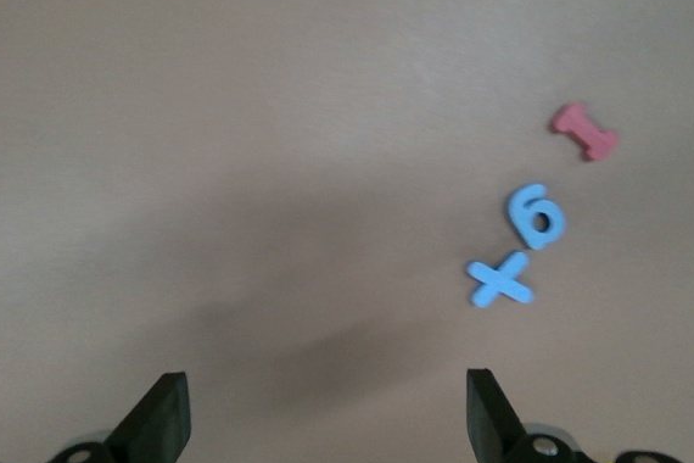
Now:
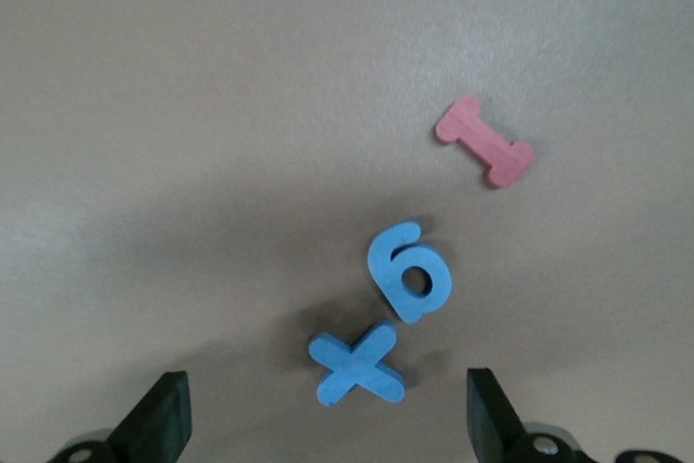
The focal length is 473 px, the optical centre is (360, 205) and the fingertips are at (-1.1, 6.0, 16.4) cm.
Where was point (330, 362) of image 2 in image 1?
[482, 277]
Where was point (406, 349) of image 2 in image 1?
[534, 266]
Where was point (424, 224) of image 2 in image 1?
[546, 185]
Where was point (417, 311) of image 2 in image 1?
[541, 241]
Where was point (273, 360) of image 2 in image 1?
[438, 277]
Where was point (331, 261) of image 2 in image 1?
[481, 210]
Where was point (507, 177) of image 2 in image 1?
[601, 153]
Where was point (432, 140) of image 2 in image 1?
[548, 130]
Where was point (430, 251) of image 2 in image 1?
[551, 202]
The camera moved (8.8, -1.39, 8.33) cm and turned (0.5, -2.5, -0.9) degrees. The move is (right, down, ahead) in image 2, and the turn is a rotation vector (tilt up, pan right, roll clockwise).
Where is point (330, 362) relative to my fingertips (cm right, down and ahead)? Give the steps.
Match in image 1: (482, 277)
Lens distortion: small
With the camera's turn undone = (482, 277) rotated by (-0.5, 2.5, 0.9) degrees = (503, 284)
Shift in x = 503 - 330 = 173 px
Pixels from centre = 503 - 360 = 143 px
Depth = (focal length × move right - pixels from centre × move ahead) / shift = (473 × 8.8 - 143 × 8.33) / 173 = (4162.4 - 1191.19) / 173 = 2971.21 / 173 = 17.2 cm
Right of the camera = (x - centre x) × depth / focal length = (330 - 360) × 17.2 / 473 = -1.1 cm
Down from the camera = (y - centre y) × depth / focal length = (362 - 205) × 17.2 / 473 = 5.7 cm
Offset = (right, down, depth) - fingertips = (-1.1, 5.7, 17.2) - (-1.1, 6.0, 16.4) = (0.0, -0.3, 0.8) cm
If I closed now, would that point be between the fingertips? maybe
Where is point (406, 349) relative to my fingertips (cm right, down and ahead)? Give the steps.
Match in image 1: (534, 266)
Lens distortion: small
With the camera's turn undone = (534, 266) rotated by (-0.5, 2.5, 0.9) degrees = (557, 274)
Shift in x = 557 - 406 = 151 px
Pixels from centre = 557 - 360 = 197 px
Depth = (focal length × move right - pixels from centre × move ahead) / shift = (473 × 8.8 - 197 × 8.33) / 151 = (4162.4 - 1641.01) / 151 = 2521.39 / 151 = 16.7 cm
Right of the camera = (x - centre x) × depth / focal length = (406 - 360) × 16.7 / 473 = 1.6 cm
Down from the camera = (y - centre y) × depth / focal length = (349 - 205) × 16.7 / 473 = 5.1 cm
Offset = (right, down, depth) - fingertips = (1.6, 5.1, 16.7) - (-1.1, 6.0, 16.4) = (2.7, -0.9, 0.3) cm
If I closed now, would that point be between the fingertips? maybe
